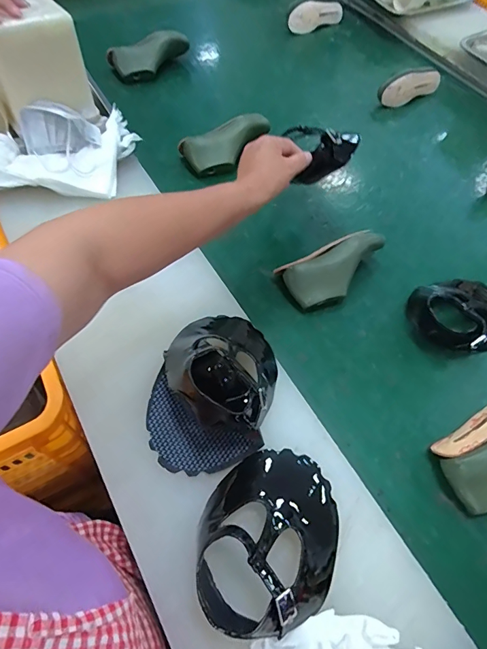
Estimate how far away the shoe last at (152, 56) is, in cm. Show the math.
Opposite edges: (112, 69), (189, 41)
Actual size ~ 19.2 cm
Size in the image = sqrt((189 - 112)**2 + (69 - 41)**2) = 82 px
Focal length ~ 400 px
Distance = focal length * actual size / size in the image = 400 * 19.2 / 82 = 93.7 cm
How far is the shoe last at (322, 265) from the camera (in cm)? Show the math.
Opposite edges: (285, 287), (384, 239)
Actual size ~ 17.5 cm
Size in the image = sqrt((384 - 285)**2 + (287 - 239)**2) = 110 px
Distance = focal length * actual size / size in the image = 400 * 17.5 / 110 = 63.6 cm
